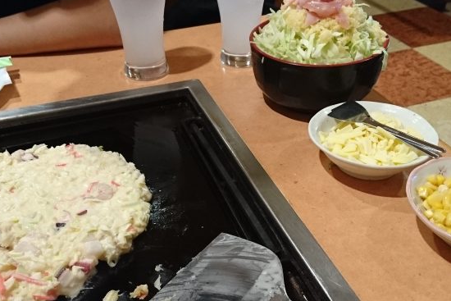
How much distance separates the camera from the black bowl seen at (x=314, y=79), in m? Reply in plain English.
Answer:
Along the camera's viewing axis, the black bowl seen at (x=314, y=79) is 0.584 m out.
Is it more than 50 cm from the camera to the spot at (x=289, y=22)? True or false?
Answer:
true
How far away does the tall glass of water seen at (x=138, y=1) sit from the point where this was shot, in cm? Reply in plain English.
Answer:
The tall glass of water seen at (x=138, y=1) is at a depth of 65.6 cm.
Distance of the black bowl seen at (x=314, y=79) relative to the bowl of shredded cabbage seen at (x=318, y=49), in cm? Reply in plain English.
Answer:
The real-world distance between the bowl of shredded cabbage seen at (x=318, y=49) and the black bowl seen at (x=314, y=79) is approximately 3.1 cm.
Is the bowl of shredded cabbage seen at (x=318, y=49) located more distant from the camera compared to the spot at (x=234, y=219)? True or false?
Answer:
true
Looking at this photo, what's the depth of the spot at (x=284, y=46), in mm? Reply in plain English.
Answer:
From the viewpoint of this photo, the spot at (x=284, y=46) is 601 mm away.
